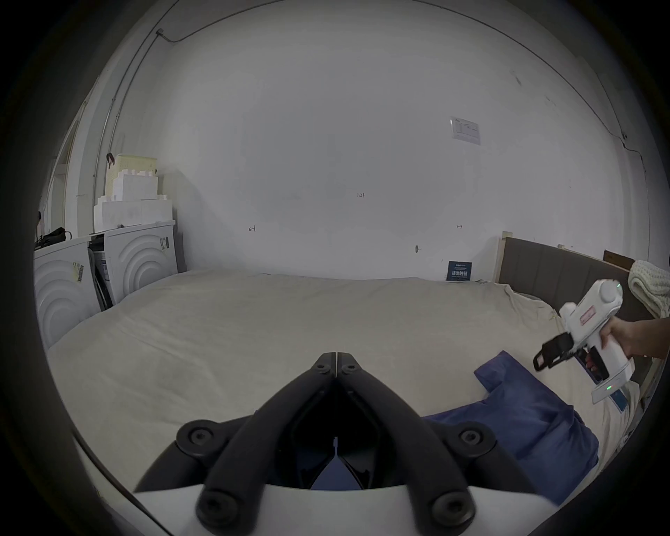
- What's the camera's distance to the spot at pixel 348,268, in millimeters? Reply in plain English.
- The camera is separated from the spot at pixel 348,268 by 1140 mm.
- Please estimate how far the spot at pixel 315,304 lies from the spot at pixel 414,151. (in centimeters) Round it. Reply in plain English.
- The straight-line distance between the spot at pixel 315,304 and the spot at pixel 414,151 is 98 cm.
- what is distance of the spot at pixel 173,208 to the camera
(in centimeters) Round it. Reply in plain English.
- The distance from the camera to the spot at pixel 173,208 is 113 cm.
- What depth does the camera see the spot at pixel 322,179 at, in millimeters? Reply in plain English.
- The spot at pixel 322,179 sits 1028 mm from the camera.
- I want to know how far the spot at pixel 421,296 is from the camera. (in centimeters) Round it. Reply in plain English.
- The camera is separated from the spot at pixel 421,296 by 83 cm.
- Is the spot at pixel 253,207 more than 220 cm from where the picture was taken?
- no
